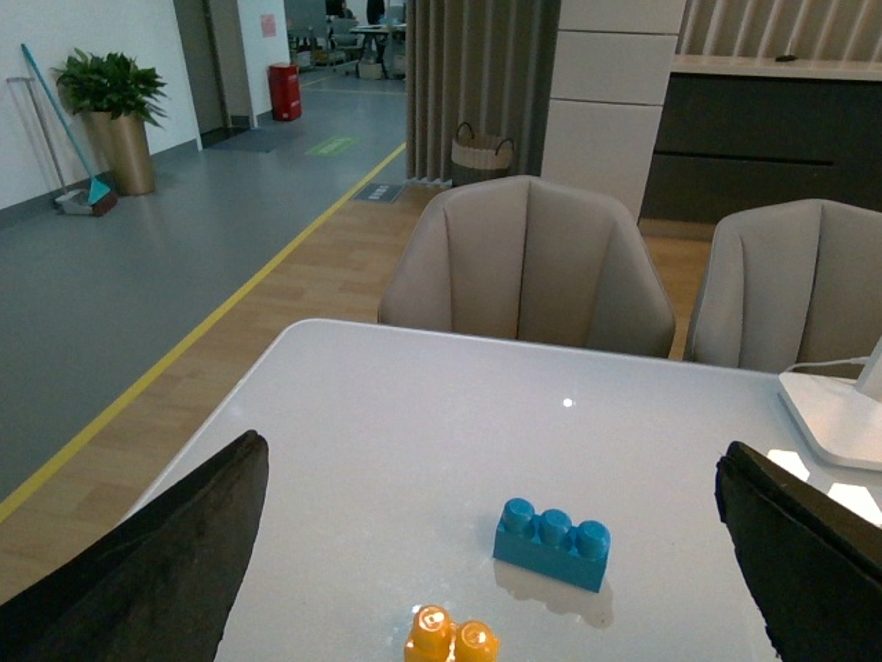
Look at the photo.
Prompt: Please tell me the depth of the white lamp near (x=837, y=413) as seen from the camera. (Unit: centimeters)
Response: 66.8 cm

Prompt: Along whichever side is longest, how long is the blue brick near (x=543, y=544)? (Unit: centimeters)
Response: 9.1 cm

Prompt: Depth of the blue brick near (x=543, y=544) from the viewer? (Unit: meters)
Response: 0.454 m

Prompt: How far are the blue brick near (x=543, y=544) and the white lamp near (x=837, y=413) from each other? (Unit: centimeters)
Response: 46.2 cm

